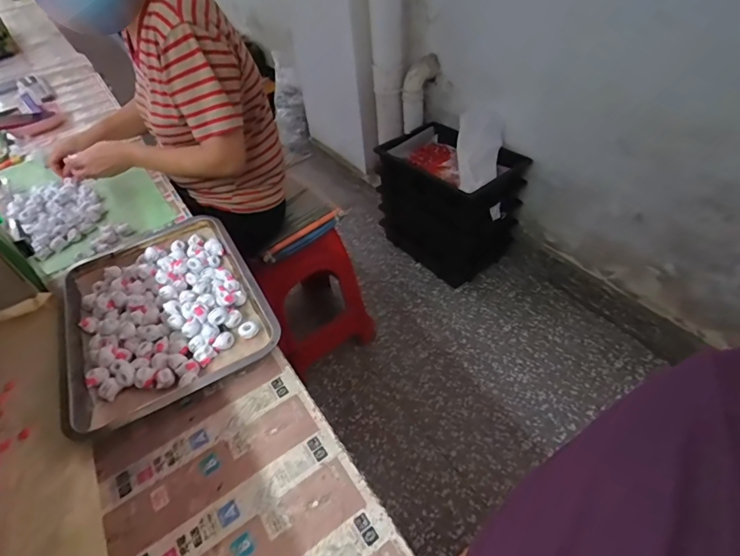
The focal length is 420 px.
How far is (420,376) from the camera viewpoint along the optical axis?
4.025 ft

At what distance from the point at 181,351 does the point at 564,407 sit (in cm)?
96.7

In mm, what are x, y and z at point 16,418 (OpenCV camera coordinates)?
(-426, 169, 507)

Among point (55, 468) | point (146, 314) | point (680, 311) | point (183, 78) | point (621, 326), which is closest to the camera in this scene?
point (55, 468)

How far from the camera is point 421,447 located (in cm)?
109.9

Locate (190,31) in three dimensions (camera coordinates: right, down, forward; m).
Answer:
(-0.279, -0.381, 0.652)

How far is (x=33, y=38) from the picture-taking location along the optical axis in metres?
1.72

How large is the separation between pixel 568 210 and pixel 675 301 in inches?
12.85

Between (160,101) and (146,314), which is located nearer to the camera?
(146,314)

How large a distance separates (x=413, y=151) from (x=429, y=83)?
0.21 metres

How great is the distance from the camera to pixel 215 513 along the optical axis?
0.42 m

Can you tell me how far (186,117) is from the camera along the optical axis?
0.73 meters

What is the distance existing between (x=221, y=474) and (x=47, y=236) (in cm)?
58.2

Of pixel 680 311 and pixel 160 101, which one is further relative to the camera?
pixel 680 311

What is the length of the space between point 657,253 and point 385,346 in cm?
74.6

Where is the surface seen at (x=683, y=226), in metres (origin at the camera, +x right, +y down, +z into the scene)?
(0.663, -0.108, 0.891)

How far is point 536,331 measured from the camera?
122.3 cm

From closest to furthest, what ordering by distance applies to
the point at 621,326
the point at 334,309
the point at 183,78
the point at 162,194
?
the point at 183,78 → the point at 162,194 → the point at 621,326 → the point at 334,309

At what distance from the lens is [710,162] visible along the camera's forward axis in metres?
0.78

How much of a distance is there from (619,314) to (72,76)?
180.4 cm

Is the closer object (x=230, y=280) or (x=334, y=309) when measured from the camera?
(x=230, y=280)

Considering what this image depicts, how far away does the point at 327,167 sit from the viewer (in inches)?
71.02

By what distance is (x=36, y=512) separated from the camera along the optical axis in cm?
42.4
